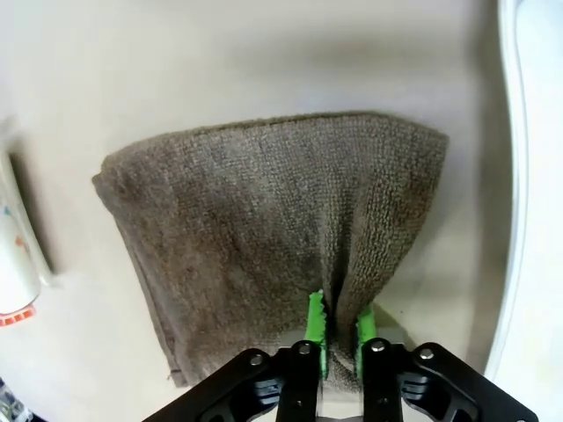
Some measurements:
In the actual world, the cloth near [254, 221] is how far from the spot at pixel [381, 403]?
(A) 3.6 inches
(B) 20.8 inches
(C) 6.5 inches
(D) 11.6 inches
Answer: A
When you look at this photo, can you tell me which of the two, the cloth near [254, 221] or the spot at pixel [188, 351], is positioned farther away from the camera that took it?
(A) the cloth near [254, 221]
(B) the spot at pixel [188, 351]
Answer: B
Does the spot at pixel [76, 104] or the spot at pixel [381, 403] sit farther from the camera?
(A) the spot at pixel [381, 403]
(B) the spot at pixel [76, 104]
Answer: B
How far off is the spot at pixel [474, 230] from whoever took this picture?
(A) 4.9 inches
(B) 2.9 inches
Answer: A
